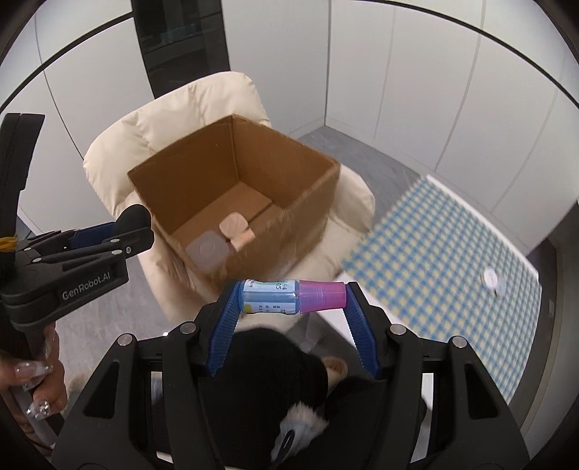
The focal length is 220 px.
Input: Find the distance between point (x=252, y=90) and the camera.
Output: 0.531 m
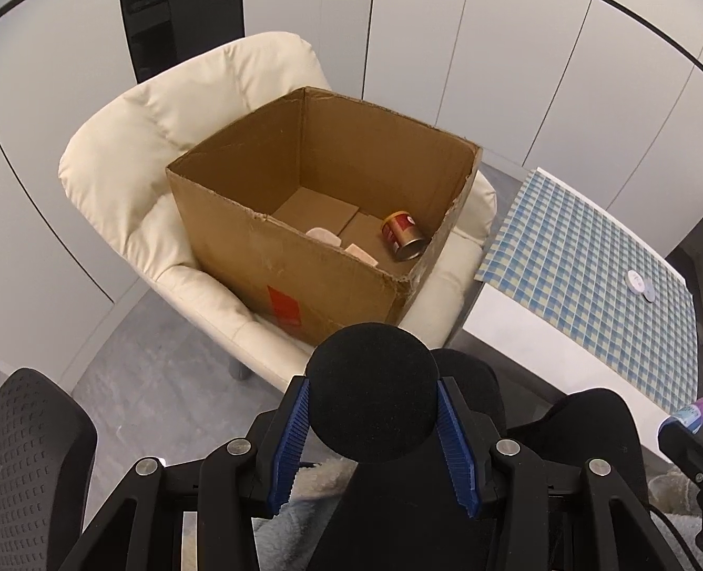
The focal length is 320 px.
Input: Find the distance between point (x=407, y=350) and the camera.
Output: 0.117 m
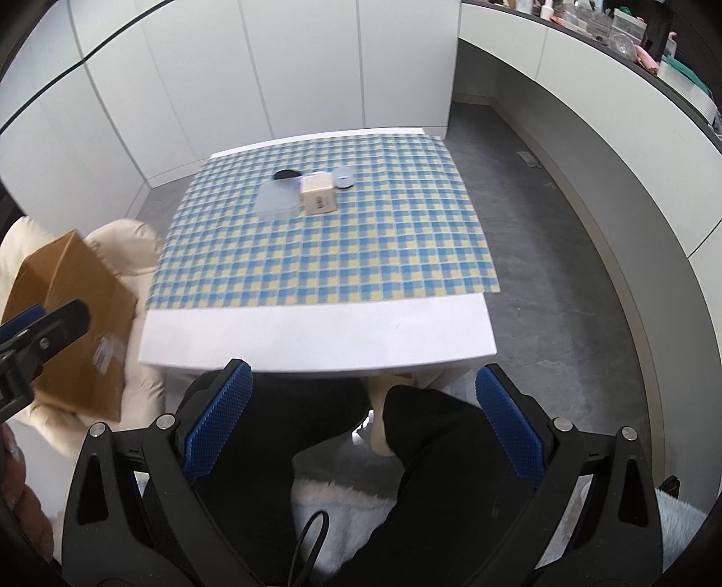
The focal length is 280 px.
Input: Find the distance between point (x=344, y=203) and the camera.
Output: 0.463 m
